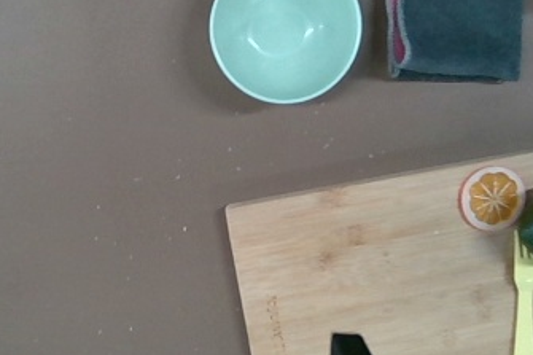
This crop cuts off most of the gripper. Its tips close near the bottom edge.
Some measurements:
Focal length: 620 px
Operator: left/right + up/down from the gripper axis to the blue bowl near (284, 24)
I need it in centimeters. Reply in plain English.
Robot: The alignment correction needed for the blue bowl in the gripper frame is 9.0 cm right and 10.1 cm up.
Operator: How far is the wooden cutting board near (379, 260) from the end of the gripper fingers (centimeters)? Reply in plain English.
Robot: The distance from the fingertips to the wooden cutting board is 42.6 cm.
